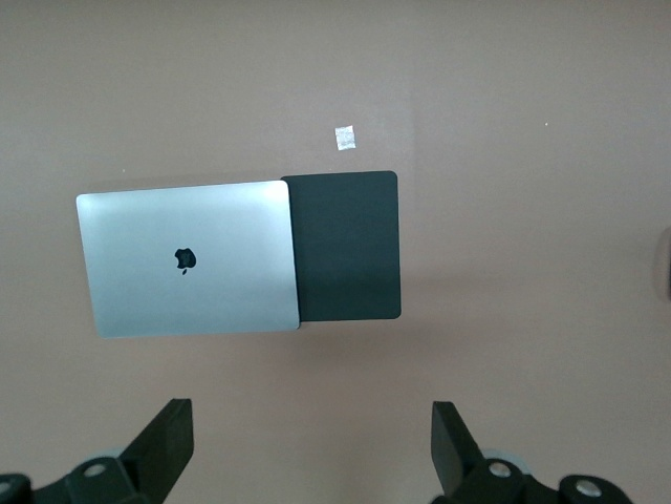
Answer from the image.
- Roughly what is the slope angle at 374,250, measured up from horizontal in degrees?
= 0
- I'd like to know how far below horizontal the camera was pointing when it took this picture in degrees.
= 81
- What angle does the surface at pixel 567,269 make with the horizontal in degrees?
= 0
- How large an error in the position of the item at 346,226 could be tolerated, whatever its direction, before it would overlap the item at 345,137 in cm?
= 3.0
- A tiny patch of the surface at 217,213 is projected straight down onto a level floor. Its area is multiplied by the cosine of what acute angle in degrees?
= 0
